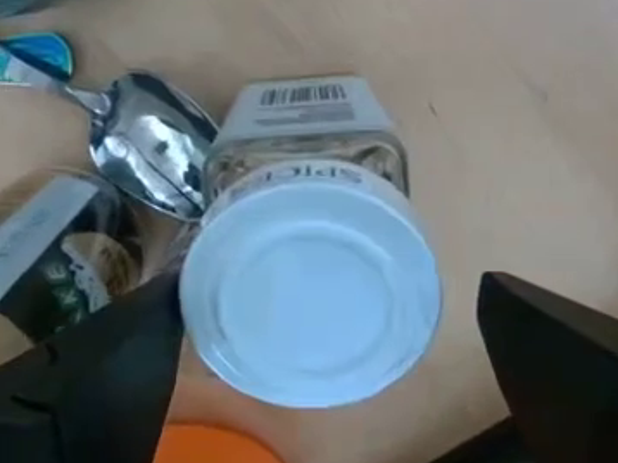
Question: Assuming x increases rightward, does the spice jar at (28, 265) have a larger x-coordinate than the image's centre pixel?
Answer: No.

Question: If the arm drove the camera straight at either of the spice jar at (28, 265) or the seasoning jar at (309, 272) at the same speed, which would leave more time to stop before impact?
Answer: The spice jar.

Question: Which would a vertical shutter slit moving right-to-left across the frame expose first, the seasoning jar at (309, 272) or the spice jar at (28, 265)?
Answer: The seasoning jar.

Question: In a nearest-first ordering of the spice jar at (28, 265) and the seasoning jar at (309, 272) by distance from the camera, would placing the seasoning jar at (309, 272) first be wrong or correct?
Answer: Correct.

